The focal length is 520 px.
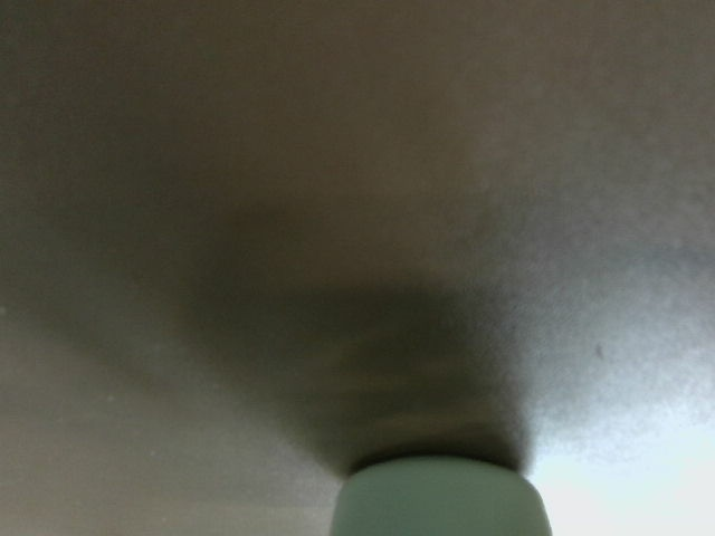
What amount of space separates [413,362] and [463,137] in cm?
5.2

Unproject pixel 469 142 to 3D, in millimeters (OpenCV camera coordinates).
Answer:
(13, -15, 61)

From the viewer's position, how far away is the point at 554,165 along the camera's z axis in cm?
6.3

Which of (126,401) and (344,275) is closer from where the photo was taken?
(344,275)

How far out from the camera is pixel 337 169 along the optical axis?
0.066 m

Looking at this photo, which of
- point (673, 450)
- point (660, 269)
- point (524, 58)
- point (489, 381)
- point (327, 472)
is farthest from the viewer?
point (327, 472)

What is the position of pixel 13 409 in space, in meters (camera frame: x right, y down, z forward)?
(-0.086, 0.036, 0.129)

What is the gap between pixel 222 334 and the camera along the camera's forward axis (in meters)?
0.097

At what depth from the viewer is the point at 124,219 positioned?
0.075 m

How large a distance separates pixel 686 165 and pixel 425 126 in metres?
0.032

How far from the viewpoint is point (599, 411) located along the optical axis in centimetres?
11.1

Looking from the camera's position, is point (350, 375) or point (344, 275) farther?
point (350, 375)

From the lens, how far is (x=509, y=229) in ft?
0.236

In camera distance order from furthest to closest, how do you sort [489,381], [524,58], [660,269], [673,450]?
[673,450], [489,381], [660,269], [524,58]

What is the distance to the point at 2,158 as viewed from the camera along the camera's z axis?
6.7 cm

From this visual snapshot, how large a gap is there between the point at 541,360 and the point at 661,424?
0.134 feet

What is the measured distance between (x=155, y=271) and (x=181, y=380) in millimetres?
37

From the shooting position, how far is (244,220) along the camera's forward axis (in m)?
0.074

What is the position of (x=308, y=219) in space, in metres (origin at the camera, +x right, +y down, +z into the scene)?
(-0.007, -0.007, 0.073)

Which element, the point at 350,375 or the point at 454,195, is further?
the point at 350,375

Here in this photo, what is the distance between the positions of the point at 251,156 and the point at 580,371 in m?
0.074

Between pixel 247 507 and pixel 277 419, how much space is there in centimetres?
7.8

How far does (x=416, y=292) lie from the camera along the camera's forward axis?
0.274ft
